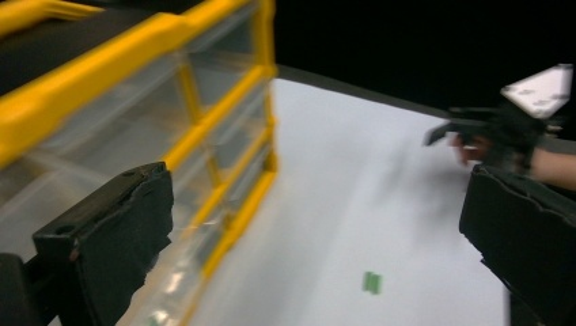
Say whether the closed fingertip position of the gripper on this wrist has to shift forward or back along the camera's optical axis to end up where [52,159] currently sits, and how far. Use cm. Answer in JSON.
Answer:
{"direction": "forward", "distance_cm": 3.2}

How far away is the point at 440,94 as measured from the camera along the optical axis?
3.892 ft

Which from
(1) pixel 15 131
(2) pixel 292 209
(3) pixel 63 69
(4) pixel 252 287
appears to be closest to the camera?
(1) pixel 15 131

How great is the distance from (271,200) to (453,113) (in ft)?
1.000

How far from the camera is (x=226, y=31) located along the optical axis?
0.259 m

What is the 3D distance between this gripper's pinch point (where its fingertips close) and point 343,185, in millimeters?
393

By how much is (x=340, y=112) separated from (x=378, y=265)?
33.6 centimetres

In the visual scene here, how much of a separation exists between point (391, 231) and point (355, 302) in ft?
0.398

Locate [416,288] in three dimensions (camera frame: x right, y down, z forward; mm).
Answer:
(167, 164, 383)

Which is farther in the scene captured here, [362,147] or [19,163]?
[362,147]

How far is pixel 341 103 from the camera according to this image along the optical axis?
64.7 centimetres

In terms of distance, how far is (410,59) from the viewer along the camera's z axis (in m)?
1.146

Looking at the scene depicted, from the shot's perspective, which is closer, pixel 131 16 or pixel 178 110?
pixel 131 16

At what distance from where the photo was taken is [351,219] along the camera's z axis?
17.81 inches

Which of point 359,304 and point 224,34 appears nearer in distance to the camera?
point 224,34

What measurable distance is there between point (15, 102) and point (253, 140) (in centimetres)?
26.6

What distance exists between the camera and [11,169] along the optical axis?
148 millimetres

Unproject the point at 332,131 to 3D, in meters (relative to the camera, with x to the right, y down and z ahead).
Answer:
(0.088, -0.064, 0.588)

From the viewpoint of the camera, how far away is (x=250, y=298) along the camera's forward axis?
1.229ft

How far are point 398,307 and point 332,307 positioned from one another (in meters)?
0.084

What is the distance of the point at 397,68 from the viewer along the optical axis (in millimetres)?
1193

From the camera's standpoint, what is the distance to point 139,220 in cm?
7.6

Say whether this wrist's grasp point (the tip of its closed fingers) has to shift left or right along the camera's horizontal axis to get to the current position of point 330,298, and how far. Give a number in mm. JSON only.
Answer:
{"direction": "right", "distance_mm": 45}

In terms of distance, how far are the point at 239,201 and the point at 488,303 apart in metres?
0.349

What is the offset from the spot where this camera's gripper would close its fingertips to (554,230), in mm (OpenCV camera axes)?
(45, 6, -54)

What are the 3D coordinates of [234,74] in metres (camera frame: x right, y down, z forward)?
(-0.057, -0.095, 0.312)

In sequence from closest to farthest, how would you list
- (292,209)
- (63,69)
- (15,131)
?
(15,131) → (63,69) → (292,209)
